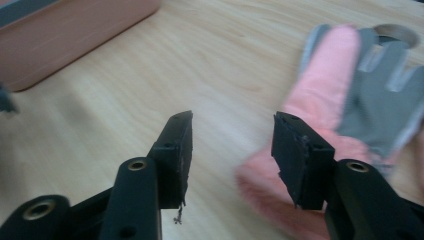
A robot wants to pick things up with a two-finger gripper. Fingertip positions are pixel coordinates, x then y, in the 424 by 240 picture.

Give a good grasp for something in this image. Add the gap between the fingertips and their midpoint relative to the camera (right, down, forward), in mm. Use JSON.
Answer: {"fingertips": [[305, 43], [364, 63]], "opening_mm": 52, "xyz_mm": [109, -59, 192]}

